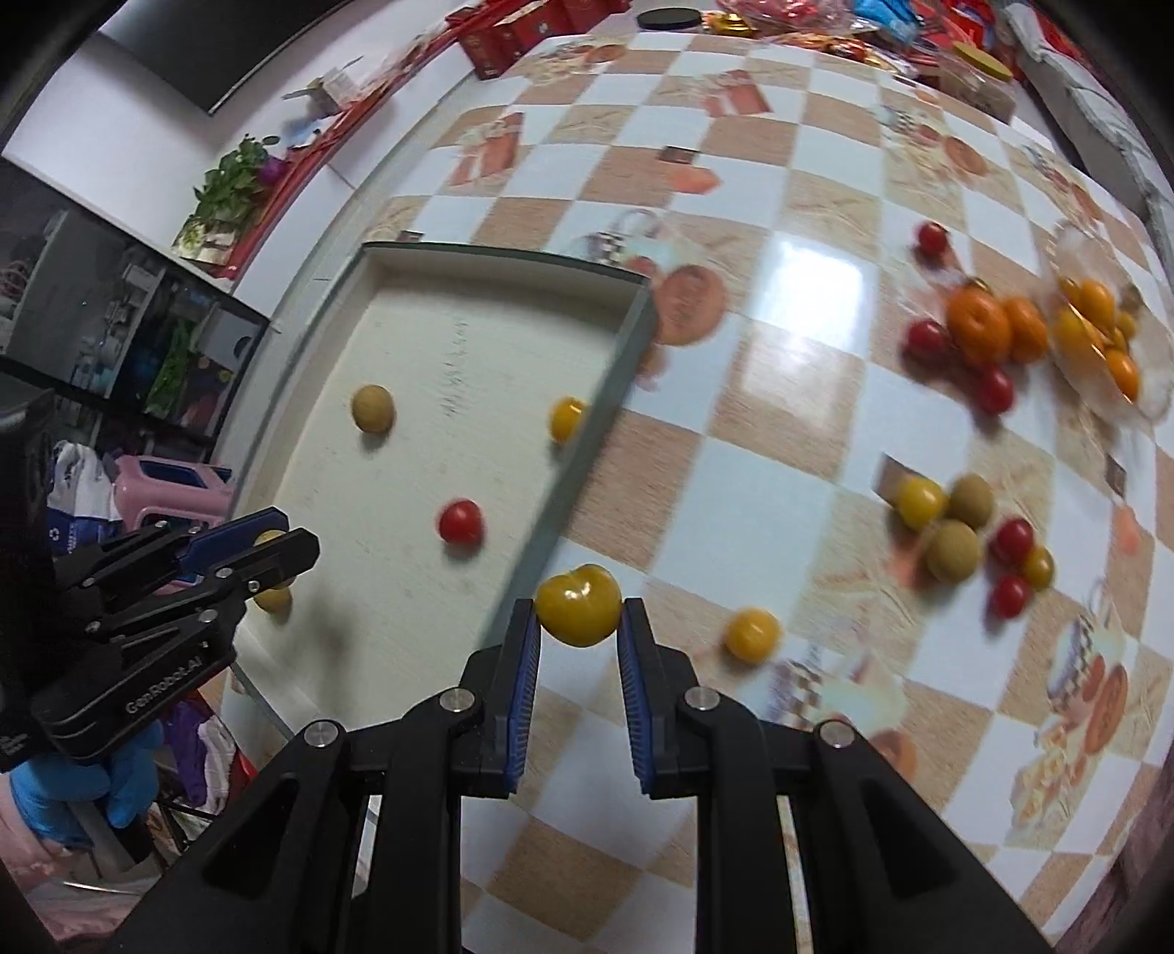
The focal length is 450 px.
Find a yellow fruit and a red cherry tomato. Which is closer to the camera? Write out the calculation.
Yellow fruit: pixel (752, 634), depth ≈ 15.6 cm
Red cherry tomato: pixel (458, 525), depth ≈ 19.6 cm
Compare the depths: 15.6 < 19.6
Answer: yellow fruit
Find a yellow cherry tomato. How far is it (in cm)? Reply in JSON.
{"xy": [923, 501], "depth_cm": 14.1}
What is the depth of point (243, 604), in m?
0.13
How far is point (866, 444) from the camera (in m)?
0.17
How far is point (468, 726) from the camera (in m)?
0.07
